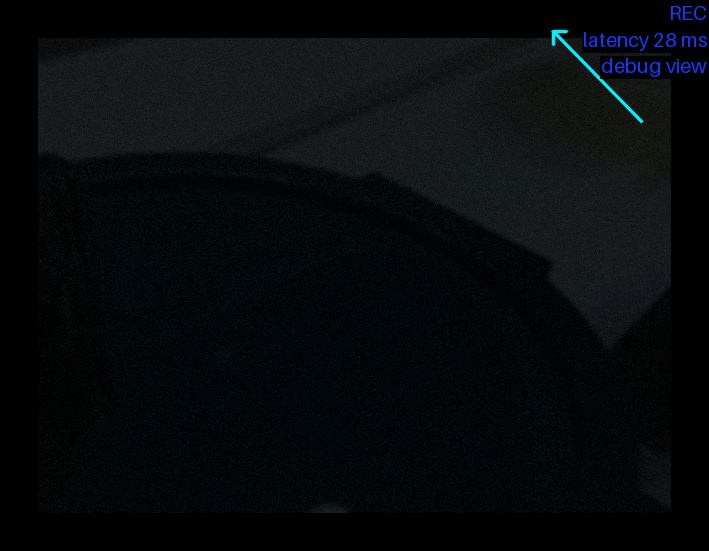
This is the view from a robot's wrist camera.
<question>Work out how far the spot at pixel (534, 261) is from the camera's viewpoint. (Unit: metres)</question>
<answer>0.224 m</answer>
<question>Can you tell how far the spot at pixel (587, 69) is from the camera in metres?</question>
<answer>0.413 m</answer>
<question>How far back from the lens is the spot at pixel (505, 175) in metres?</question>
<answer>0.395 m</answer>
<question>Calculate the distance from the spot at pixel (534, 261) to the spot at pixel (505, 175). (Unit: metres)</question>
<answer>0.175 m</answer>
